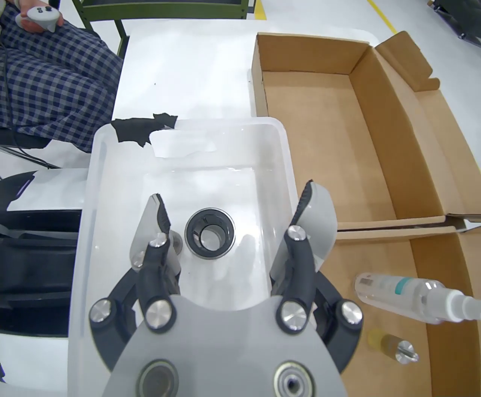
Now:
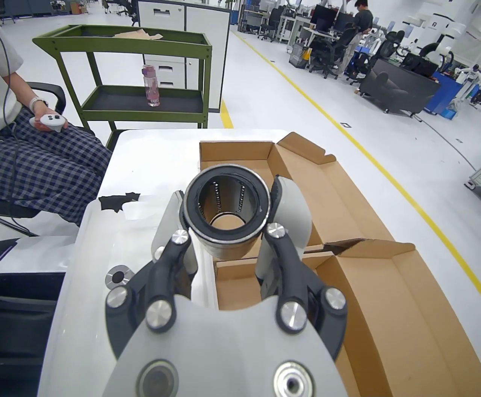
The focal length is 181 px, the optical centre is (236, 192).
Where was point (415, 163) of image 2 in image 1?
out of view
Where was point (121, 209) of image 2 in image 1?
[148, 141]
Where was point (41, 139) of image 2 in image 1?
[33, 45]
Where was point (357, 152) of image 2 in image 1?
hidden
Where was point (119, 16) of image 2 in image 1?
out of view
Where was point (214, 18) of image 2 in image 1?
out of view
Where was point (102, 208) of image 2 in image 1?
[119, 139]
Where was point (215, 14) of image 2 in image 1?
out of view
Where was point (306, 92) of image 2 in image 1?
out of view
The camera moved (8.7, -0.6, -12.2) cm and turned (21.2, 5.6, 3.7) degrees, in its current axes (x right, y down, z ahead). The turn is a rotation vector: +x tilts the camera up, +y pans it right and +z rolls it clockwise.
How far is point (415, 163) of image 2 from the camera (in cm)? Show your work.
Match in image 1: out of view, so can't triangulate
Depth ≈ 197.3 cm
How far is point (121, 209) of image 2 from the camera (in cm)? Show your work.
Match in image 1: (148, 141)
Lens distortion: small
Without the rotation = (148, 141) rotated by (-21.2, -5.6, -3.7) degrees = (127, 215)
Disparity in x = 127 - 121 = 6 px, too small to triangulate
Depth ≈ 31.9 cm
